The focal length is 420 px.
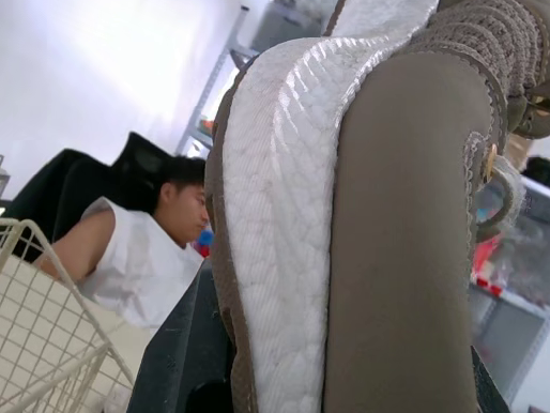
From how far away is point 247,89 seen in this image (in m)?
0.07

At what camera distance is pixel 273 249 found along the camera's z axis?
6.1 cm

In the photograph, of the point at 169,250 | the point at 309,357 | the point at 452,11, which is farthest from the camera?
the point at 169,250

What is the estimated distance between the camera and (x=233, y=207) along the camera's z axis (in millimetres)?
62

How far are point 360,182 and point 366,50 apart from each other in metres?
0.03

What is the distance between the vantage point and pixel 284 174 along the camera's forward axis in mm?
63

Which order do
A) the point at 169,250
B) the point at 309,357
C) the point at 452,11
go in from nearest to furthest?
the point at 309,357 → the point at 452,11 → the point at 169,250

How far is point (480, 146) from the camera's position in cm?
8.0

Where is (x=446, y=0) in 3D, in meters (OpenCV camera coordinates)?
(0.045, -0.054, 0.115)

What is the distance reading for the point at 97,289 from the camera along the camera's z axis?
95.4 cm

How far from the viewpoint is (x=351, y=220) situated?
0.06 meters

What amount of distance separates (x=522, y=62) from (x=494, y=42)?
0.02 meters

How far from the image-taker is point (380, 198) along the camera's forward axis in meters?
0.06

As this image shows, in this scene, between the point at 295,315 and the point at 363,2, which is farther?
the point at 363,2

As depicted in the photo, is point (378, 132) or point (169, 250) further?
point (169, 250)

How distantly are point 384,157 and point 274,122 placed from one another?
17 millimetres

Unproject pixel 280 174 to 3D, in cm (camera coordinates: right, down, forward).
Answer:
(0.1, -0.5, 6.3)

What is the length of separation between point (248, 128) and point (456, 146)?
33 mm

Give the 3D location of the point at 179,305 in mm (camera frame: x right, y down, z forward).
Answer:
(-17, 17, 72)

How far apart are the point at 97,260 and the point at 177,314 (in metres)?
0.98

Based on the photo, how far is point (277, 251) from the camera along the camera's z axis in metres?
0.06

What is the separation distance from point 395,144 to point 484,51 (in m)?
0.05

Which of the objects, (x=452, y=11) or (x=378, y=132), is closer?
(x=378, y=132)
